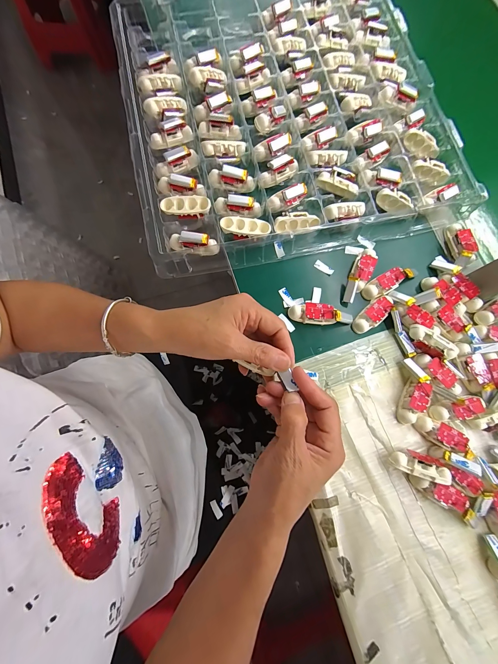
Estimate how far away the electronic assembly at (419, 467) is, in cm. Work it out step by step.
Opposite edges: (388, 457), (452, 480)
Real size: about 7.6 cm
Apparent size = sqrt((452 - 388)^2 + (480 - 457)^2) = 68 px
Focal length: about 260 px
Depth = focal length * real size / apparent size = 260 * 7.6 / 68 = 29.1 cm
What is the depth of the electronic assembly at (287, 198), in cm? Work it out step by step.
Opposite edges: (268, 208), (307, 188)
Real size: about 5.9 cm
Apparent size = sqrt((307 - 268)^2 + (208 - 188)^2) = 44 px
Depth = focal length * real size / apparent size = 260 * 5.9 / 44 = 34.9 cm
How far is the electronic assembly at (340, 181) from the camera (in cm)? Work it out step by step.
Opposite edges: (316, 176), (358, 193)
Real size: about 6.3 cm
Apparent size = sqrt((358 - 316)^2 + (193 - 176)^2) = 45 px
Depth = focal length * real size / apparent size = 260 * 6.3 / 45 = 36.4 cm
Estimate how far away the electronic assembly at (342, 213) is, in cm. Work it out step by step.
Opposite edges: (324, 214), (365, 208)
Real size: about 5.7 cm
Apparent size = sqrt((365 - 324)^2 + (214 - 208)^2) = 41 px
Depth = focal length * real size / apparent size = 260 * 5.7 / 41 = 36.1 cm
